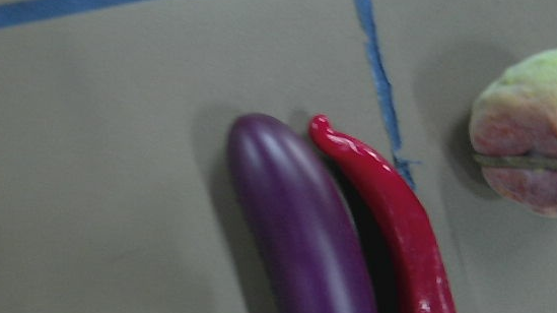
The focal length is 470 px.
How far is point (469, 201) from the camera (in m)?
0.25
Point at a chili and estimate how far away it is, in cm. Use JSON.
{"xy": [416, 273], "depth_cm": 21.9}
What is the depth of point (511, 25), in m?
0.26
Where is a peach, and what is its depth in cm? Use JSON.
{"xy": [526, 132], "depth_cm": 20.9}
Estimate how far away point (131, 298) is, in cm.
21.4
